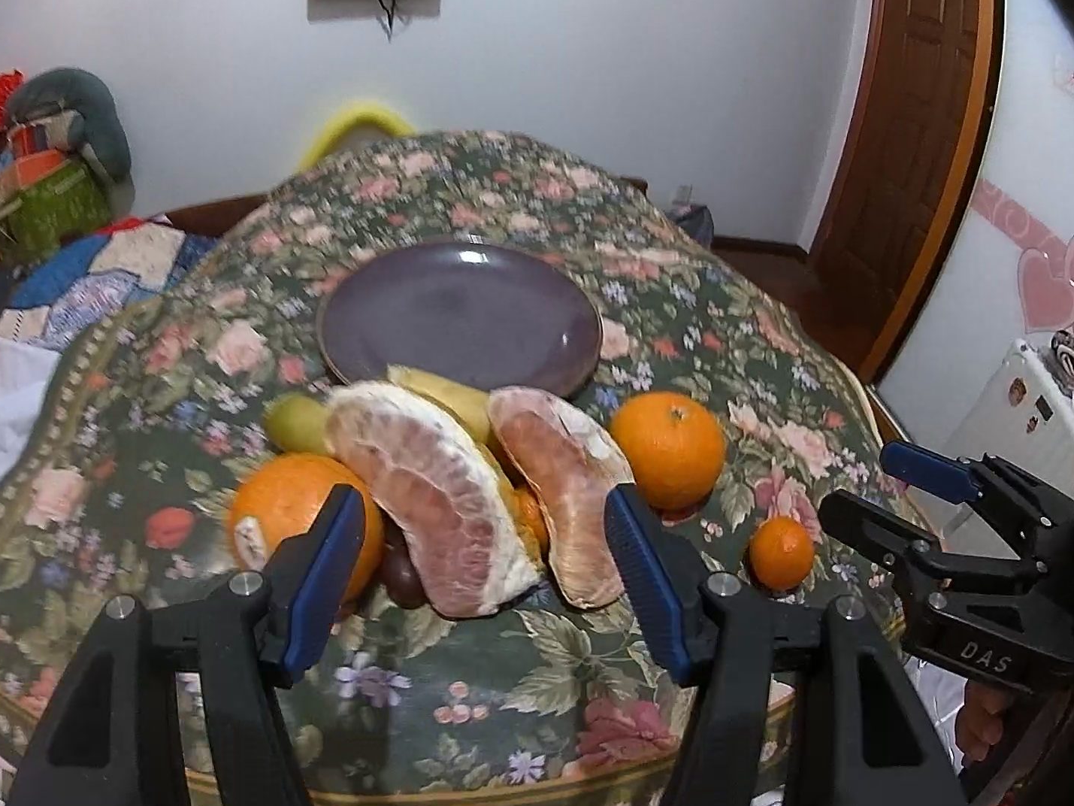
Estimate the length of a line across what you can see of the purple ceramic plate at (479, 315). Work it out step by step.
Physical size ~ 20.0 cm
Edge pixels: (321, 305), (600, 324)
Size in pixels = sqrt((600 - 321)**2 + (324 - 305)**2) = 280 px
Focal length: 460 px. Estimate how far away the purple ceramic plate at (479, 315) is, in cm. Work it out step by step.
Depth = focal length * physical size / size in pixels = 460 * 20.0 / 280 = 32.9 cm
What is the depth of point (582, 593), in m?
0.17
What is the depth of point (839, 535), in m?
0.13
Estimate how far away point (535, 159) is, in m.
0.69
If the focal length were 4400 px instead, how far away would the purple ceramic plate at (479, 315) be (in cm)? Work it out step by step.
Depth = focal length * physical size / size in pixels = 4400 * 20.0 / 280 = 314.3 cm
